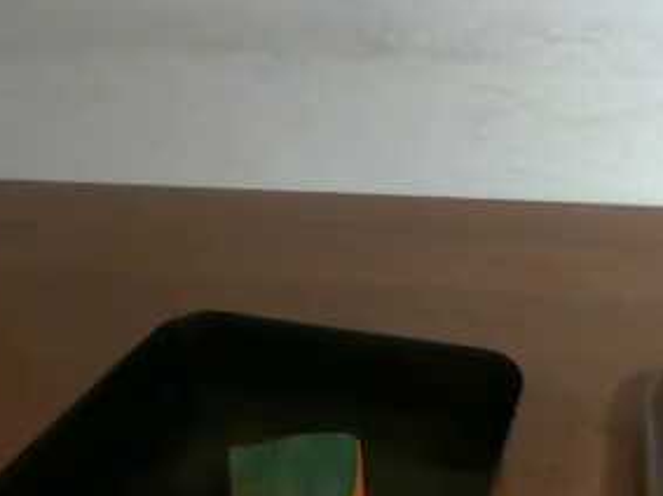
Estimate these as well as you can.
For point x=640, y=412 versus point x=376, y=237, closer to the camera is point x=640, y=412.
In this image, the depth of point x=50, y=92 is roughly 0.698 m.
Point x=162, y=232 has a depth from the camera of 0.608 m.
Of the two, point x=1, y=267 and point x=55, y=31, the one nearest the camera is point x=1, y=267.
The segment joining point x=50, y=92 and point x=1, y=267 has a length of 0.190 m.
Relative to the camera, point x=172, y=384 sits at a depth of 0.395 m.
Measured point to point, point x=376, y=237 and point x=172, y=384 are 0.219 m apart.
